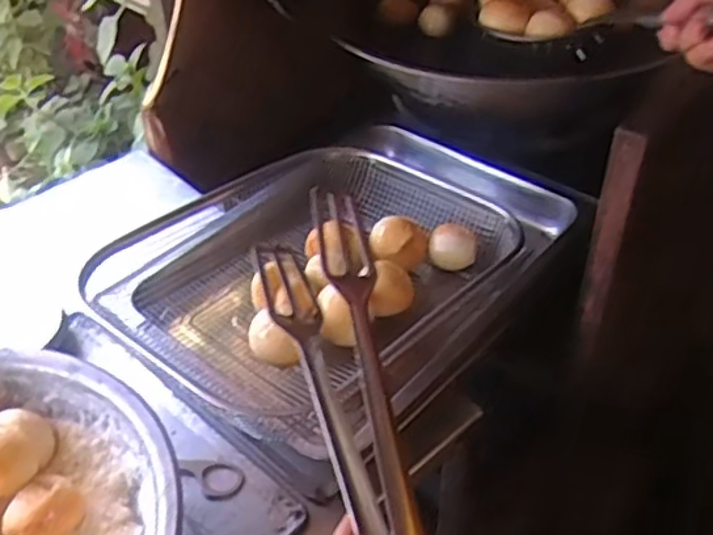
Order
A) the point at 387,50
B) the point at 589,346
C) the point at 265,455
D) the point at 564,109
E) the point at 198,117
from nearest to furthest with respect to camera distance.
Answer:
the point at 265,455 < the point at 589,346 < the point at 564,109 < the point at 387,50 < the point at 198,117

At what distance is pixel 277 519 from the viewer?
56.2cm

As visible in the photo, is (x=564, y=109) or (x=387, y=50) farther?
(x=387, y=50)

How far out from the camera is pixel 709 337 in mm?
1162

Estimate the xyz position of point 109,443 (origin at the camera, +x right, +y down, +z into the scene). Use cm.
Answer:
(-18.5, 13.2, 56.4)

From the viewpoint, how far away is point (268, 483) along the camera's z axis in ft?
1.921

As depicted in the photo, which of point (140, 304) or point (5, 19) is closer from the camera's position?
point (140, 304)

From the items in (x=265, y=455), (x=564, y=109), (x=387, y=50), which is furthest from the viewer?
(x=387, y=50)

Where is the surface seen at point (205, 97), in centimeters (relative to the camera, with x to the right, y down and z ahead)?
(-20.2, -22.6, 100.3)

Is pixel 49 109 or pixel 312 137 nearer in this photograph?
pixel 312 137

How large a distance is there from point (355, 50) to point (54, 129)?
0.912 metres

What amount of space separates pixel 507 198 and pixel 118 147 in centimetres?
91.1

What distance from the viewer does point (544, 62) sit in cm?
77.8

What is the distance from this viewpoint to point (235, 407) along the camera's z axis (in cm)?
59.4

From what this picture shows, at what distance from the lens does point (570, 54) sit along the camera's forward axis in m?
0.765

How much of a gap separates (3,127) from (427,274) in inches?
47.88

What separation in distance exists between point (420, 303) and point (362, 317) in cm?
34.7

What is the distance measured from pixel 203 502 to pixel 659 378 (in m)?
0.848

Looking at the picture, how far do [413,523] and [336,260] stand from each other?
0.342m

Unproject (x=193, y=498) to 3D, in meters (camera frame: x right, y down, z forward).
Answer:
(-0.125, 0.177, 0.577)

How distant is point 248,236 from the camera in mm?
760

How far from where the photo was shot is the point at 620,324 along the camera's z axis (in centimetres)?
116.4

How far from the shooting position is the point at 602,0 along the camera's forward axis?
76.6cm
